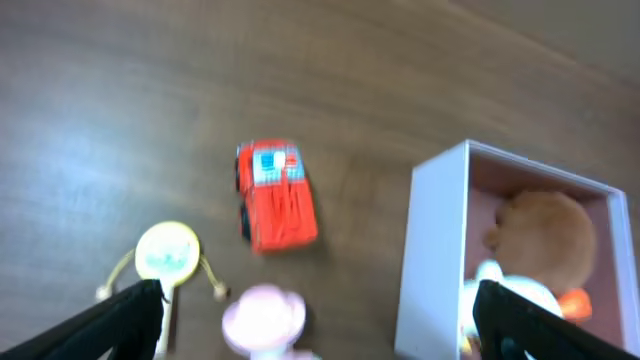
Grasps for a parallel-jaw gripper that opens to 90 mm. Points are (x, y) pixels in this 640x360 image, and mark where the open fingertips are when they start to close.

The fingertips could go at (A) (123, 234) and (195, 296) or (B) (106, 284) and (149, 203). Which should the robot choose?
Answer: A

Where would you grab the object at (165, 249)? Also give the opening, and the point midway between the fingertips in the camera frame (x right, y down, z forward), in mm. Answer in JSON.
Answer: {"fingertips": [[152, 297], [187, 215]], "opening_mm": 73, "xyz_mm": [-130, 64, 278]}

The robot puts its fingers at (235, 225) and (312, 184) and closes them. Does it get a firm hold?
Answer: Yes

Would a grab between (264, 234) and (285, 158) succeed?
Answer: No

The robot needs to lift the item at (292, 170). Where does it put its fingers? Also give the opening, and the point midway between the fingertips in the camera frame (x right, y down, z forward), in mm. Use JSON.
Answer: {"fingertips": [[233, 198], [314, 191]], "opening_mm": 69, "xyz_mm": [-39, 12, 277]}

